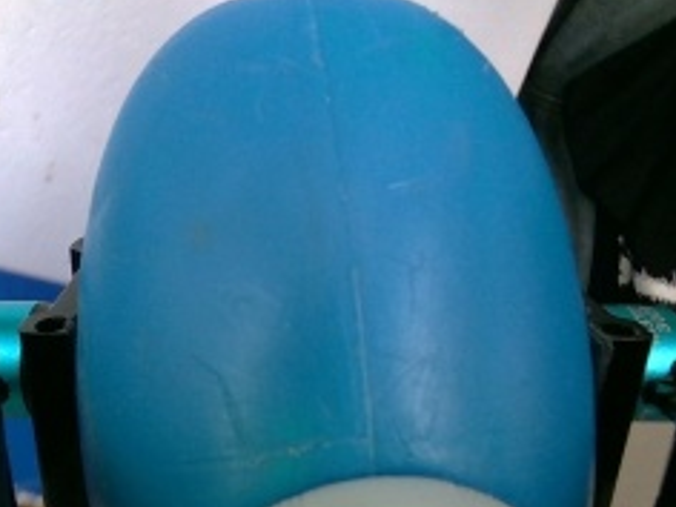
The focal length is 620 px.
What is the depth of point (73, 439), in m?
0.086
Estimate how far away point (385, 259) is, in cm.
6.6
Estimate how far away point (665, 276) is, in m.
0.399
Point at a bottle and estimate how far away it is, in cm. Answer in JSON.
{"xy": [333, 244], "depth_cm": 6.7}
